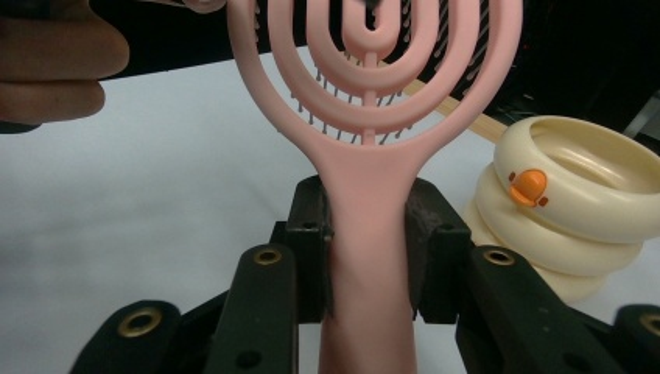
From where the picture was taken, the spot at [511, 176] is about 200mm away.
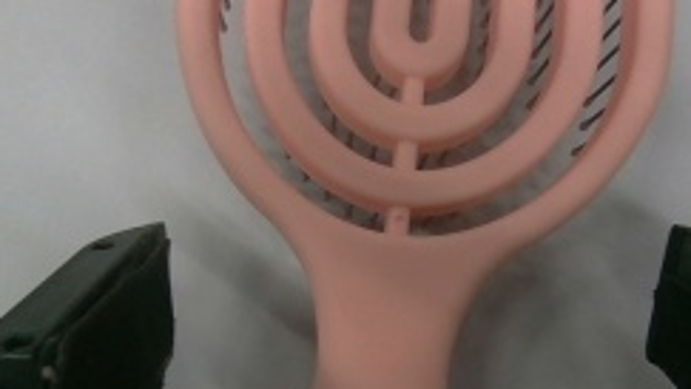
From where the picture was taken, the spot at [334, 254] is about 92mm away.
